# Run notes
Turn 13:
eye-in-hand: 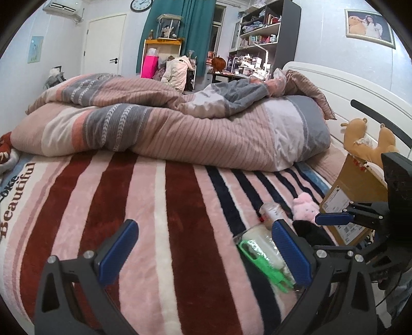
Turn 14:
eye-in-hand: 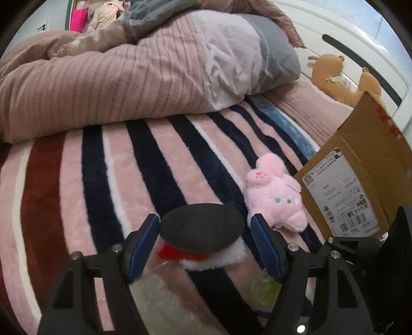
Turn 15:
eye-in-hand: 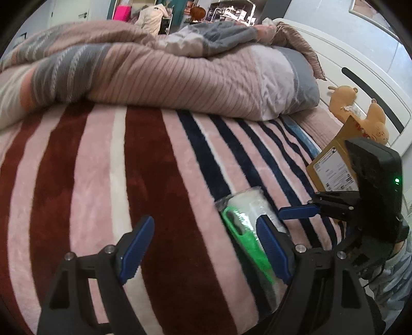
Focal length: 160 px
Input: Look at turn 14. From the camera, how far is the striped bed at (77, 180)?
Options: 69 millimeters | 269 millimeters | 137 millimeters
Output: 137 millimeters
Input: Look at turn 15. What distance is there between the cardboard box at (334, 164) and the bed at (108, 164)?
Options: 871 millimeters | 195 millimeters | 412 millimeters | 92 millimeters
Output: 412 millimeters
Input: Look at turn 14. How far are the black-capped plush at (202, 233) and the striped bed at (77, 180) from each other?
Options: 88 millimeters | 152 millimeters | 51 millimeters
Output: 152 millimeters
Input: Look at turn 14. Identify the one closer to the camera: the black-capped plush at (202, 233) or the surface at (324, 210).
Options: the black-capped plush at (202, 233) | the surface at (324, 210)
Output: the black-capped plush at (202, 233)
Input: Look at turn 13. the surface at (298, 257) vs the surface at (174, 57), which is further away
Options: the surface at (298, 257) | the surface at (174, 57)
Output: the surface at (174, 57)
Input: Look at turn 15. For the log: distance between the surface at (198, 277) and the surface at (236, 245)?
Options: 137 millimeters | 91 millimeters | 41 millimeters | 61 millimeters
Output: 61 millimeters
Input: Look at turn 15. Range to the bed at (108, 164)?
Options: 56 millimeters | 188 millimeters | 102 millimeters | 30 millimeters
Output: 188 millimeters
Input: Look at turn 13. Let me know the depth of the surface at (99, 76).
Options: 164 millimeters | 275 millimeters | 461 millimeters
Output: 461 millimeters
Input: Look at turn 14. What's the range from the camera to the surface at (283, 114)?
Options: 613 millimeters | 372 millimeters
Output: 372 millimeters
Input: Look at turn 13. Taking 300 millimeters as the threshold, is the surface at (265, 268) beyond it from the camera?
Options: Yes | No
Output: No
